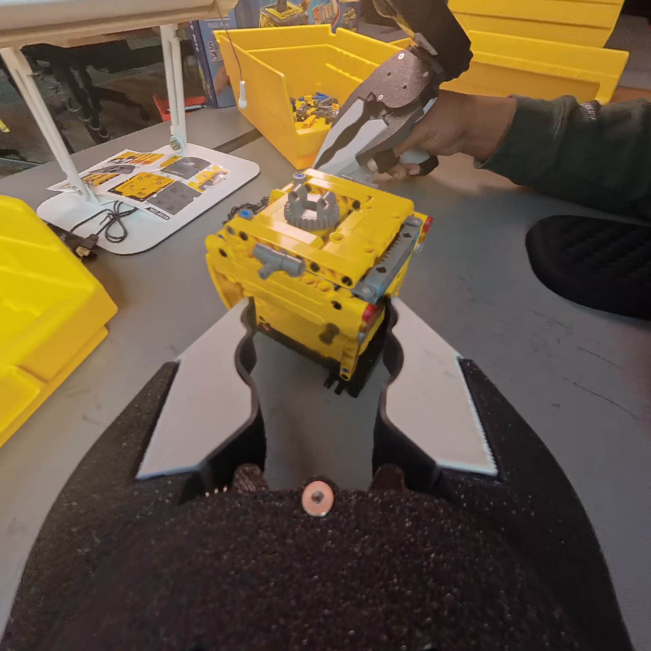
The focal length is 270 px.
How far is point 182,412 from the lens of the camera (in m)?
0.07

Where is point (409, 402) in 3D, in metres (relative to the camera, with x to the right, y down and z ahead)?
(0.024, 0.022, 0.077)

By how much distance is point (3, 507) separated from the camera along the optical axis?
0.487 feet

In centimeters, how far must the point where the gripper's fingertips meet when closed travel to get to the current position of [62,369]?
18.2

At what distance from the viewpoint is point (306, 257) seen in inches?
4.79

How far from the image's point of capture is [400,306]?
0.12 metres

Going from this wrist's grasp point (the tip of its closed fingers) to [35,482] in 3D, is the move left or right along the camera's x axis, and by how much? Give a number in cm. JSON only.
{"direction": "left", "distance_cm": 16.6}

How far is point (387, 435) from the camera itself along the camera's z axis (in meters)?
0.07

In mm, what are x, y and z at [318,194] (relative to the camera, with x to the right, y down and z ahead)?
(-4, -76, 158)

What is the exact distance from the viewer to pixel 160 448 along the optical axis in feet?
0.21

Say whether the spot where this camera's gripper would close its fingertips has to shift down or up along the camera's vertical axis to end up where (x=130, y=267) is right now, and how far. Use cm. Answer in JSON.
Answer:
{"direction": "up", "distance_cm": 4.1}

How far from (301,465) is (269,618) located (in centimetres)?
13.3

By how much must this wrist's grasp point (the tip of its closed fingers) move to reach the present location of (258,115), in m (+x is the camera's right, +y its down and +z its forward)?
(-0.104, -0.311, 0.270)

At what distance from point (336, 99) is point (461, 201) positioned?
1.231 feet

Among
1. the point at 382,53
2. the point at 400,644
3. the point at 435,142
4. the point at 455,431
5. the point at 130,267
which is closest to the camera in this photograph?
the point at 400,644

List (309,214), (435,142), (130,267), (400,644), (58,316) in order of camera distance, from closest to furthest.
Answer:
(400,644) → (309,214) → (58,316) → (130,267) → (435,142)

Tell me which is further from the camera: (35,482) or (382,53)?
(382,53)

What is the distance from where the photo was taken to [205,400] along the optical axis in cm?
7.7

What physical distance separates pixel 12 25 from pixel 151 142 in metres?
0.30

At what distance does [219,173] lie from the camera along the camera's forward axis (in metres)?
0.36

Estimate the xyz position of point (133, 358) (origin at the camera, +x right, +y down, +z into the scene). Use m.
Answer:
(-0.143, 0.025, 0.204)

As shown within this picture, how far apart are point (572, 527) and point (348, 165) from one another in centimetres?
32.0

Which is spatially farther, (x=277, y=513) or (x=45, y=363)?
(x=45, y=363)

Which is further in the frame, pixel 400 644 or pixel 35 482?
pixel 35 482

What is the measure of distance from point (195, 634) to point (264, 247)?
0.390ft

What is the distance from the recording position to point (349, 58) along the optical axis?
1.552 ft
